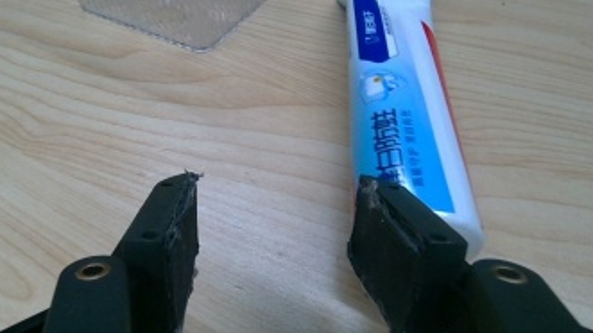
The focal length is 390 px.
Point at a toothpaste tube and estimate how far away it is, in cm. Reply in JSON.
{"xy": [405, 144], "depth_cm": 11.8}
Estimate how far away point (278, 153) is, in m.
0.167
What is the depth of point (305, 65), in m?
0.199
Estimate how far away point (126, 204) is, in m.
0.157
